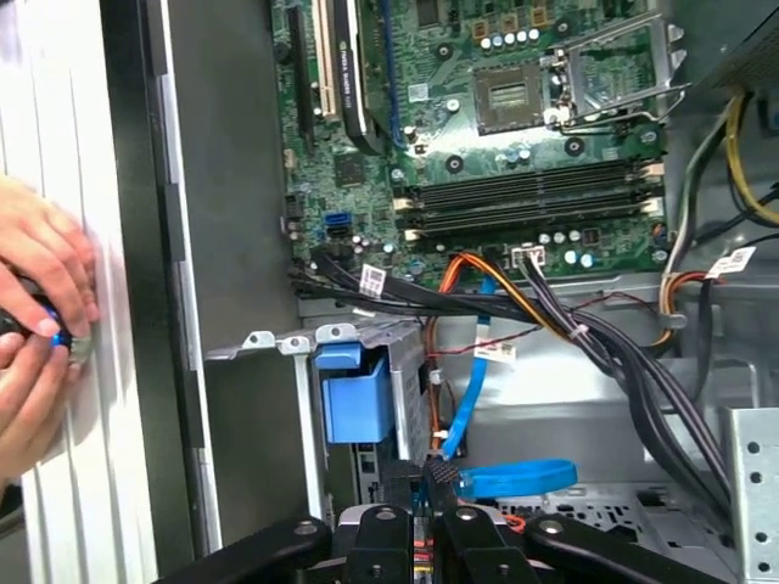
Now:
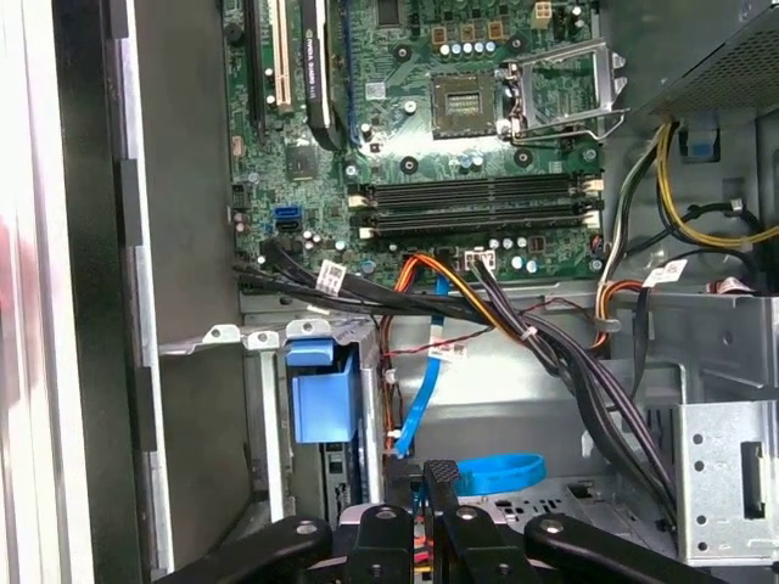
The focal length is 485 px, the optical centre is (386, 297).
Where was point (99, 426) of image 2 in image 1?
[154, 424]
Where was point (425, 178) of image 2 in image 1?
[471, 175]
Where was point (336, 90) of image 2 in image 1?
[372, 97]
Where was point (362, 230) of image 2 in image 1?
[407, 232]
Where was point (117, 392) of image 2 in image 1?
[168, 394]
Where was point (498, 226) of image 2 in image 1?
[548, 220]
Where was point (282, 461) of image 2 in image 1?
[319, 460]
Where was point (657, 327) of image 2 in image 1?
[727, 322]
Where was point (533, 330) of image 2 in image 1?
[584, 328]
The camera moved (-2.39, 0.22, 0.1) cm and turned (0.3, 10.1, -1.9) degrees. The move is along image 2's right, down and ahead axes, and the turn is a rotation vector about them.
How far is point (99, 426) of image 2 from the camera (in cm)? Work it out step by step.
Match in image 1: (154, 424)
Lens distortion: small
Without the rotation = (154, 424) rotated by (-0.3, -10.1, 1.9) degrees = (33, 431)
Parallax in x = 33 − 99 = -66 px
Pixels from centre = 33 − 386 = -353 px
Depth = (focal length × move right − pixels from centre × move ahead) / parallax = (485 × (-2.39) − (-353) × 0.1) / (-66) = (-1159.15 − (-35.3)) / (-66) = -1123.85 / (-66) = 17.0 cm
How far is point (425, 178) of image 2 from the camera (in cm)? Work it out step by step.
Match in image 1: (471, 175)
Lens distortion: small
Without the rotation = (471, 175) rotated by (-0.3, -10.1, 1.9) degrees = (388, 181)
Parallax in x = 388 − 425 = -37 px
Pixels from centre = 388 − 386 = 2 px
Depth = (focal length × move right − pixels from centre × move ahead) / parallax = (485 × (-2.39) − 2 × 0.1) / (-37) = (-1159.15 − 0.2) / (-37) = -1159.35 / (-37) = 31.3 cm
